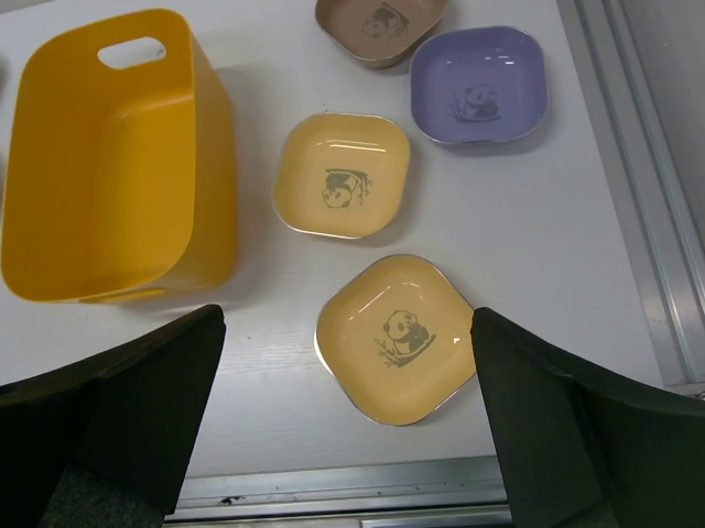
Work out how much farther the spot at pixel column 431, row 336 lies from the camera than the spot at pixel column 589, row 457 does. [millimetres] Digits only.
366
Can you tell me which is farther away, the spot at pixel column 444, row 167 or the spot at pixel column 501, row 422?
spot at pixel column 444, row 167
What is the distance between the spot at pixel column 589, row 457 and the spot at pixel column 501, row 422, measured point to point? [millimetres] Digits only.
46
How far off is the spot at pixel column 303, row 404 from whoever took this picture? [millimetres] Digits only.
445
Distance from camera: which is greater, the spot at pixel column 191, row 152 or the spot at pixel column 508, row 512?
spot at pixel column 191, row 152
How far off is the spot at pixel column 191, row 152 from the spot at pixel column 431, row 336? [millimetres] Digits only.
371
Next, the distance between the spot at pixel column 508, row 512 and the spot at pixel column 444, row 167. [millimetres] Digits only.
347
